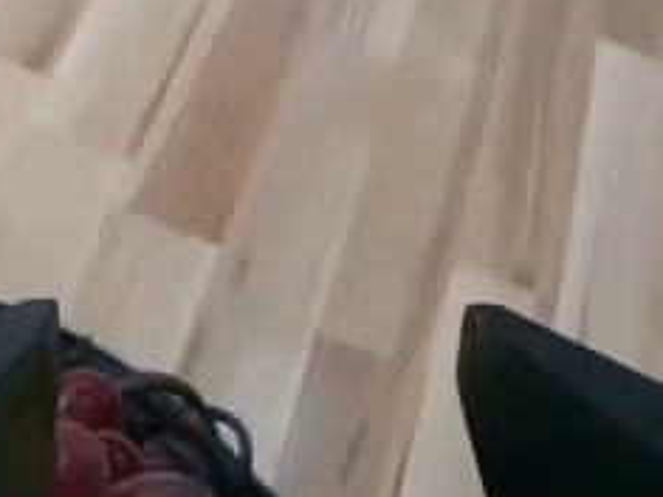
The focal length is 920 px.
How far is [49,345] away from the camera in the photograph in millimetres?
93

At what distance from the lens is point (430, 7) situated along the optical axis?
16.99 inches

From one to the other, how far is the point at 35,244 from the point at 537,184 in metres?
0.211

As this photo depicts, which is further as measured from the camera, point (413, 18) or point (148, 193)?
point (413, 18)

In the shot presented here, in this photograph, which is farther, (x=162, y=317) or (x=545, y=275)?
(x=545, y=275)

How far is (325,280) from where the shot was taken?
0.356 metres

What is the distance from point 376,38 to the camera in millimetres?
415

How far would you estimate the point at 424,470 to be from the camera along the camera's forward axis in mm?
334

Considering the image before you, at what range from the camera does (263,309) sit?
1.128 feet

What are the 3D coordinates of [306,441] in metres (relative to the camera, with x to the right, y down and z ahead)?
(-0.010, 0.067, 0.326)

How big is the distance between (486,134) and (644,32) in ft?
0.368

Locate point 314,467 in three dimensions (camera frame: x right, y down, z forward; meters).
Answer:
(-0.007, 0.075, 0.323)

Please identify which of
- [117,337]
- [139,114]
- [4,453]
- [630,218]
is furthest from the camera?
[630,218]

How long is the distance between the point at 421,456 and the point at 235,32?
192mm

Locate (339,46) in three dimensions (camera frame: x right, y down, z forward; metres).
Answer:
(0.003, -0.090, 0.408)

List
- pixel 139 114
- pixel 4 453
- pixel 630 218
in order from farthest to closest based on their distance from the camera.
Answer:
pixel 630 218 → pixel 139 114 → pixel 4 453

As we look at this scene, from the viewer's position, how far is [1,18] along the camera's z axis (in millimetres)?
365

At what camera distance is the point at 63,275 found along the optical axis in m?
0.327

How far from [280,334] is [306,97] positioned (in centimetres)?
10.8

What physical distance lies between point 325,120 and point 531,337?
0.977ft

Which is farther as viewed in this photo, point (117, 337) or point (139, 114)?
point (139, 114)

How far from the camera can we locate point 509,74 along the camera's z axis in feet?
1.395

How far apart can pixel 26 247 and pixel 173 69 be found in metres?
0.102
